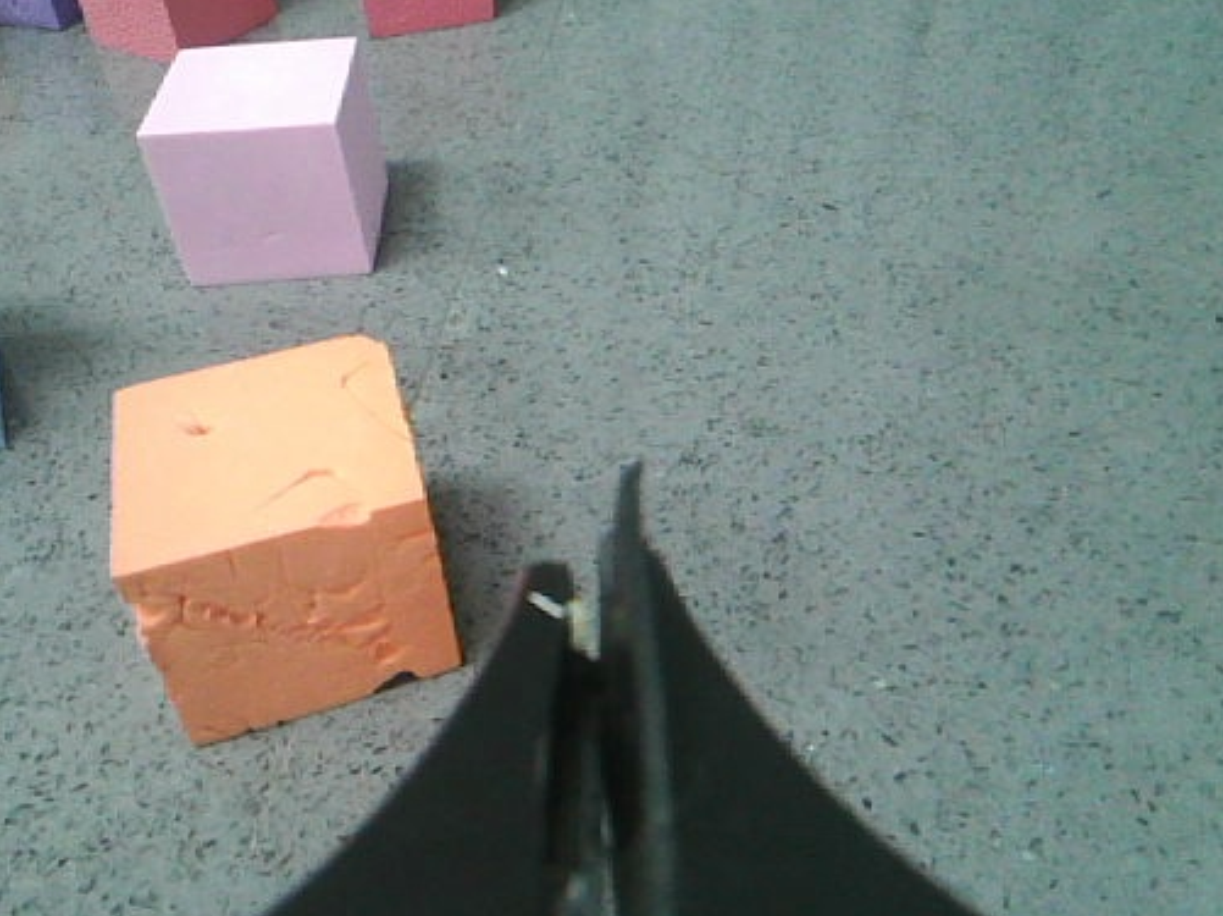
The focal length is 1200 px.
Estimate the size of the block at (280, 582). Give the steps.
Actual span ≈ 8.2 cm
Edges: (228, 365), (311, 712)
Apparent span = √((311 - 228)² + (712 - 365)²) = 357 px
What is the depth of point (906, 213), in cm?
41.9
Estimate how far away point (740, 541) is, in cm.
30.9
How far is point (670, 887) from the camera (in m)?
0.065
